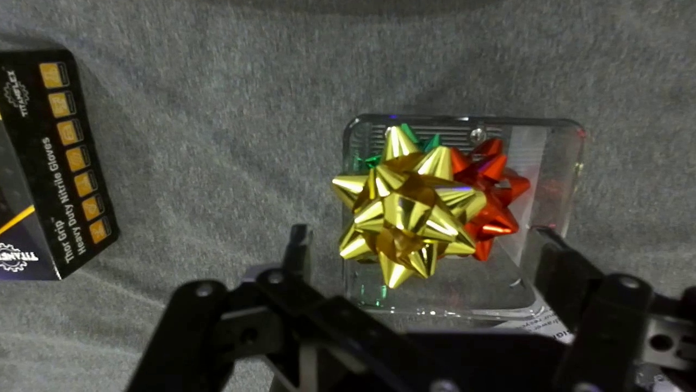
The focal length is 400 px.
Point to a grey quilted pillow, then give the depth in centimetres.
There isn't a grey quilted pillow in this view.
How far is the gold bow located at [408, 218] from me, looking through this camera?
It's about 16.5 cm away.
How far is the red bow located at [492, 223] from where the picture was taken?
Approximately 19.7 cm.
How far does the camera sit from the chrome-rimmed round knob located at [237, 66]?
I can't spot any chrome-rimmed round knob.
